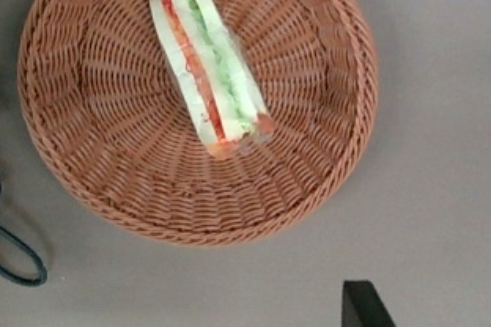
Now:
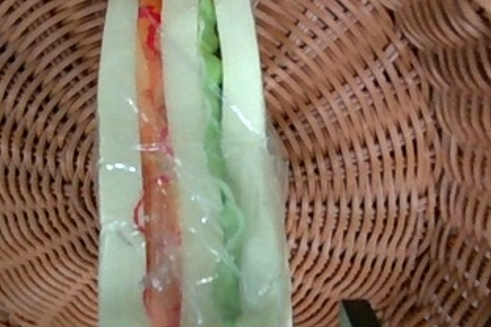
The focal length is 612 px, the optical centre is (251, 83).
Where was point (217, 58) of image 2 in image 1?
[198, 8]
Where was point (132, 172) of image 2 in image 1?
[181, 54]
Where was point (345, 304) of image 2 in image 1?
on the gripper
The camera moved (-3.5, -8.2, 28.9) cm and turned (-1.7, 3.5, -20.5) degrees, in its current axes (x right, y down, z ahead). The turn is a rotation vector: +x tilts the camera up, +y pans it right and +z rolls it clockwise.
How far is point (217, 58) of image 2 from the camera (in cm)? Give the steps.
Same point in image 1: (198, 8)
Lens distortion: small
Without the rotation = (198, 8) rotated by (1.7, -3.5, 20.5) degrees = (194, -31)
Disparity in y = -31 - 58 = -89 px
Pixels from centre = -31 - 83 = -114 px
Depth = (focal length * move down - pixels from centre * move ahead) / disparity = (612 * (-8.2) - (-114) * 28.9) / (-89) = (-5018.4 - (-3294.6)) / (-89) = -1723.8 / (-89) = 19.4 cm
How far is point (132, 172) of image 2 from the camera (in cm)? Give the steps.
Same point in image 1: (181, 54)
Lens distortion: small
Without the rotation = (181, 54) rotated by (1.7, -3.5, 20.5) degrees = (161, 6)
Disparity in y = 6 - 172 = -166 px
Pixels from centre = 6 - 83 = -77 px
Depth = (focal length * move down - pixels from centre * move ahead) / disparity = (612 * (-8.2) - (-77) * 28.9) / (-166) = (-5018.4 - (-2225.3)) / (-166) = -2793.1 / (-166) = 16.8 cm
